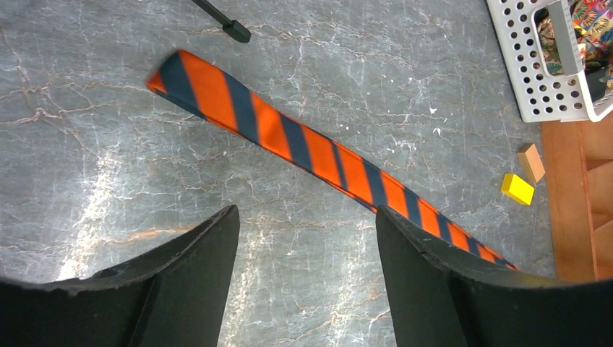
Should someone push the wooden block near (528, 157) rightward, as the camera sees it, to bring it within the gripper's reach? No.
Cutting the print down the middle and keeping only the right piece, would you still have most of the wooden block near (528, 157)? Yes.
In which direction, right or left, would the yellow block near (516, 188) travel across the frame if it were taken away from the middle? Right.
